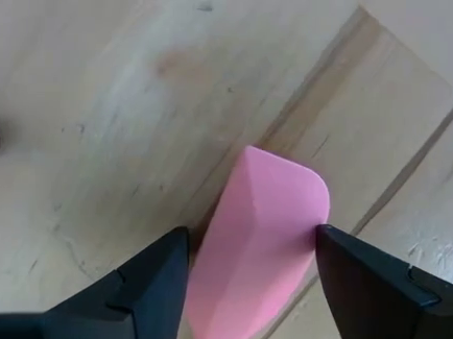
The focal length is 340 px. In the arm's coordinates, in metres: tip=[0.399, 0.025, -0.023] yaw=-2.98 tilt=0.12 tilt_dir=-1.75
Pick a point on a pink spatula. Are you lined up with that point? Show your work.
Pink spatula: pixel (255, 250)
Where the gripper would land: (259, 243)
Offset right in the image: about -0.004 m
Offset up in the image: about 0.006 m, ignoring height (the point only appears below the landing spot because of the viewpoint)
Image right, in the arm's axes = (cos(yaw), sin(yaw)) = (cos(-2.98), sin(-2.98)) = (-0.987, -0.161)
Image up, in the arm's axes = (-sin(yaw), cos(yaw)) = (0.161, -0.987)
Move = offset right * image right + offset up * image up = -0.004 * (-0.987, -0.161) + 0.006 * (0.161, -0.987) = (0.005, -0.005) m
Goal = tip + move = (0.399, 0.025) + (0.005, -0.005) = (0.404, 0.020) m
Length of the move = sqrt(0.005^2 + (-0.005)^2) = 0.007 m
Lined up (within 0.02 m)? 0.007 < 0.02, so yes
